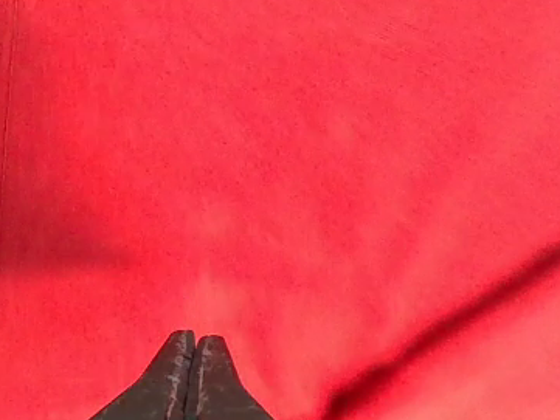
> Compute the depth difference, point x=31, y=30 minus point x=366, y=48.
around -3.7 centimetres
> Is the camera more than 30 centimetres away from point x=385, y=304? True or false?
false
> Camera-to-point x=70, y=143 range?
around 15.3 centimetres
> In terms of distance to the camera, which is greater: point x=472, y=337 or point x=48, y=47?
point x=472, y=337
